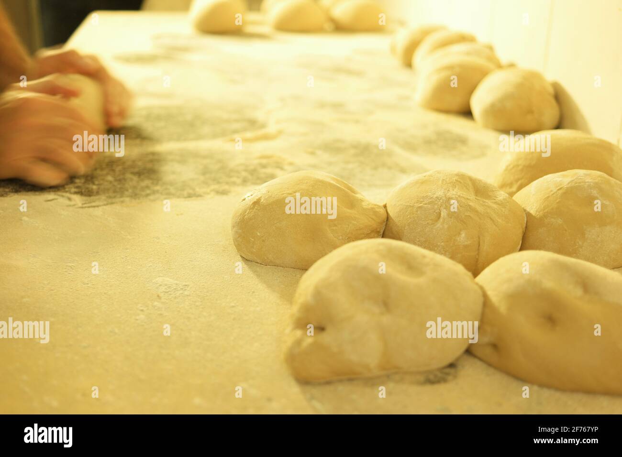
estimated depth of the round dough ball seen at <378, 311>:
62 centimetres
physical length of the round dough ball seen at <378, 311>:
13 centimetres
